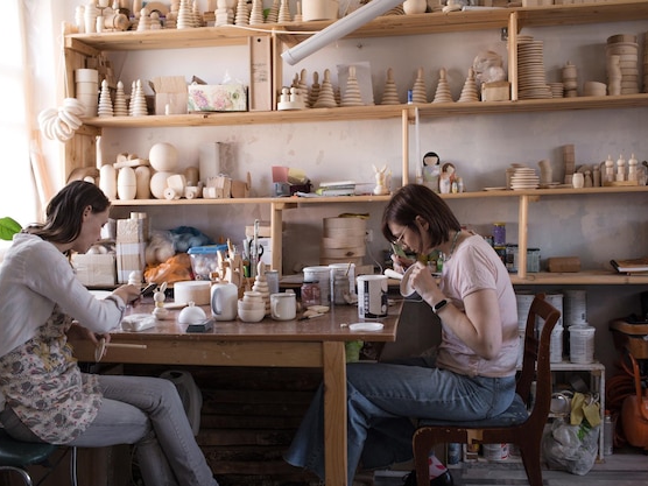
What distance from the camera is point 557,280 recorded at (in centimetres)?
333

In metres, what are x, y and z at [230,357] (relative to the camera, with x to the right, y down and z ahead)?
(-0.33, 0.40, 2.36)

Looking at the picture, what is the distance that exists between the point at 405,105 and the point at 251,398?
65.0 inches

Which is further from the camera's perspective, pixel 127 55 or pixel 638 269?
pixel 127 55

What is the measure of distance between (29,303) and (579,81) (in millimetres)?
2935

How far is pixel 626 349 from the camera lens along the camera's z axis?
3.41 meters

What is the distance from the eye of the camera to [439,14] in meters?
3.37

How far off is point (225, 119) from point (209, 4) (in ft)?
2.25

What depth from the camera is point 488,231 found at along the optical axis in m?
3.67

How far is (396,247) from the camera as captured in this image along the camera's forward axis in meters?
3.35

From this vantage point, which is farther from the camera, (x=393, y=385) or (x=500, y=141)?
(x=500, y=141)

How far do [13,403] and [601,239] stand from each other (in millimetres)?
2952

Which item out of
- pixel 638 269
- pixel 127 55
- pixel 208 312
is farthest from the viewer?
pixel 127 55

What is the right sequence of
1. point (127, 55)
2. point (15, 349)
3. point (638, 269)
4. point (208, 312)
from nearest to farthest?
point (15, 349)
point (208, 312)
point (638, 269)
point (127, 55)

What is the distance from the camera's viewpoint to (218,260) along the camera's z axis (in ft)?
10.2

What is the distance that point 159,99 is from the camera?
372 centimetres

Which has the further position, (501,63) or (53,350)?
(501,63)

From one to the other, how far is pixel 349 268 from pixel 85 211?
1.15m

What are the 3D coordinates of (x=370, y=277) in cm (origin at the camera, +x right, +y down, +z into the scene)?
(18, 14, 261)

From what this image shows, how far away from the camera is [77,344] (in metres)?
2.44

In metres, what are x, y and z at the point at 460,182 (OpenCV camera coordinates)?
(0.72, -0.32, 3.49)

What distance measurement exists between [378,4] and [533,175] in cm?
128

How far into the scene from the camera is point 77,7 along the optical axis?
12.5ft
